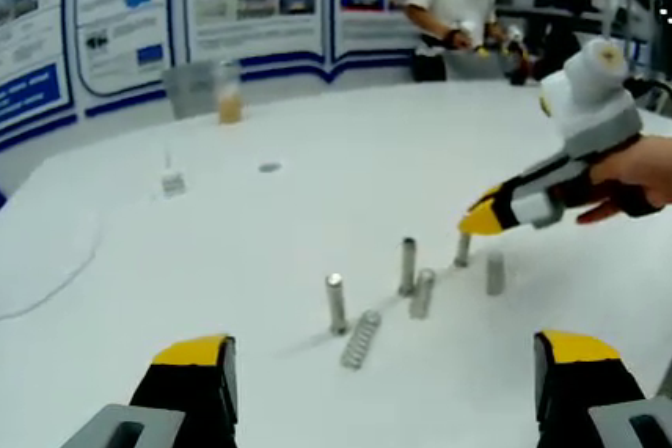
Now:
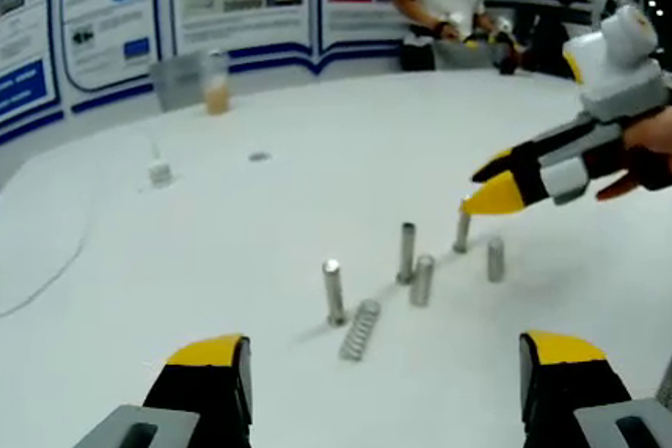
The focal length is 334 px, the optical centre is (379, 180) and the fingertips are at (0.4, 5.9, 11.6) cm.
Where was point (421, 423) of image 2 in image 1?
[416, 429]
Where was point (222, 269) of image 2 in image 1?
[229, 277]
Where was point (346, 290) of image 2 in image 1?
[348, 301]
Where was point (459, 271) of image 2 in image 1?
[459, 284]
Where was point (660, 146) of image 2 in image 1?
[632, 179]
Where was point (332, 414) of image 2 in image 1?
[330, 417]
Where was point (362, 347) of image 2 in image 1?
[362, 355]
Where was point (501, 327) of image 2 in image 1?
[499, 339]
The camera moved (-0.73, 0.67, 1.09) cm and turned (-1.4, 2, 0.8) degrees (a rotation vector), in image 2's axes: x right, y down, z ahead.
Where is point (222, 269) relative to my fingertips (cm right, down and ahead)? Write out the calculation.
In image 1: (229, 277)
Lens distortion: too large to triangulate
Depth ≈ 29.3 cm
Right of the camera ≈ -15.5 cm
Down from the camera ≈ 8.7 cm
Offset = (right, down, depth) - fingertips = (-15.5, 8.7, 29.3) - (0.4, 5.9, 11.6) = (-15.9, 2.8, 17.7) cm
If I closed now, would that point be between the fingertips? no
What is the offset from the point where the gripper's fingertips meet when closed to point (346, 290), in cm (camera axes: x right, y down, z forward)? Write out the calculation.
In image 1: (348, 301)
Lens distortion: small
Without the rotation = (348, 301) rotated by (1.4, -2, -0.8) degrees = (338, 293)
Parallax in x = 338 - 346 = -8 px, too small to triangulate
Depth ≈ 27.7 cm
Right of the camera ≈ -2.9 cm
Down from the camera ≈ 9.5 cm
Offset = (right, down, depth) - fingertips = (-2.9, 9.5, 27.7) - (0.4, 5.9, 11.6) = (-3.3, 3.6, 16.1) cm
If I closed now, would that point be between the fingertips? no
